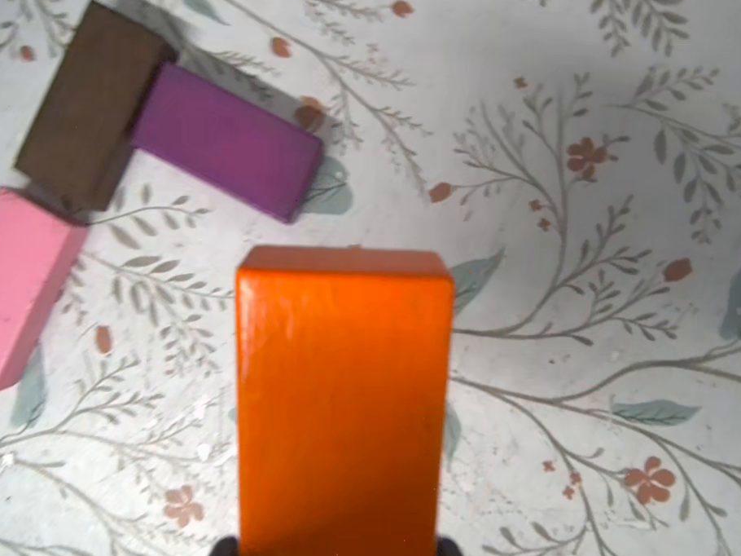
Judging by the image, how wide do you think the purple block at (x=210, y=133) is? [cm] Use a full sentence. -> Side to side, the width of the purple block at (x=210, y=133) is about 2.8 cm.
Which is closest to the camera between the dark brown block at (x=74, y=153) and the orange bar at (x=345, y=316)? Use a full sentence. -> Depth-wise, of the dark brown block at (x=74, y=153) and the orange bar at (x=345, y=316), the nearer is the orange bar.
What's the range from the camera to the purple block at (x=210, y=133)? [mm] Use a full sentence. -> In this image, the depth of the purple block at (x=210, y=133) is roughly 181 mm.
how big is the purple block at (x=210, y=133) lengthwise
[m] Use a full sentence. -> Measured along its longest side, the purple block at (x=210, y=133) is about 0.060 m.
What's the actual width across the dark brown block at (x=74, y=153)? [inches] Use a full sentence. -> The physical width of the dark brown block at (x=74, y=153) comes out to 1.2 in.
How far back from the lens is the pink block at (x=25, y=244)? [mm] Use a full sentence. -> The distance between the lens and the pink block at (x=25, y=244) is 183 mm.
